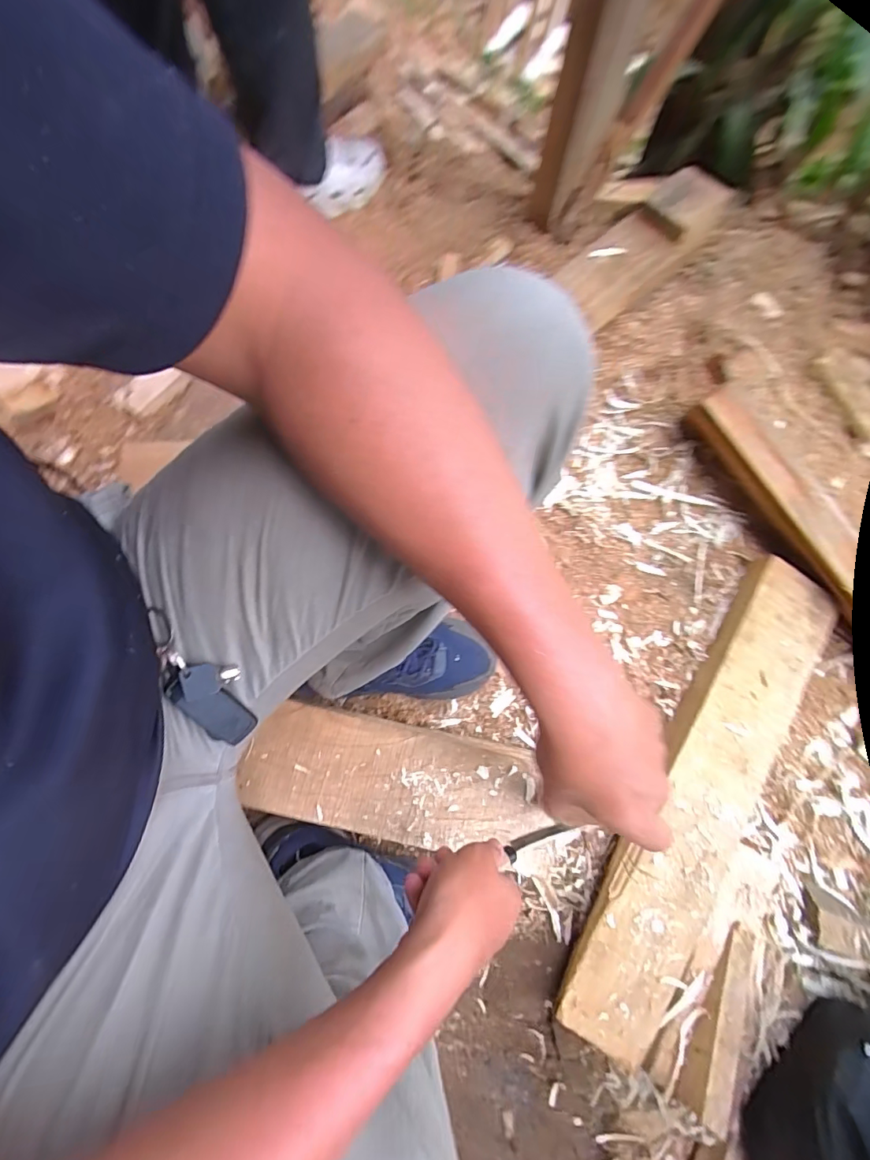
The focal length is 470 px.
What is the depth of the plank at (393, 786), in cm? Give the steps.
Endpoints: (245, 753), (551, 819)
Actual span ~ 35.2 cm
Apparent span = sqrt((551 - 245)**2 + (819 - 753)**2) = 313 px
Distance = focal length * actual span / apparent span = 470 * 35.2 / 313 = 52.9 cm
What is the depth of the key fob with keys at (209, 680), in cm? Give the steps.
Endpoints: (151, 607), (240, 743)
Actual span ~ 11.5 cm
Apparent span = sqrt((240 - 151)**2 + (743 - 607)**2) = 163 px
Distance = focal length * actual span / apparent span = 470 * 11.5 / 163 = 33.2 cm
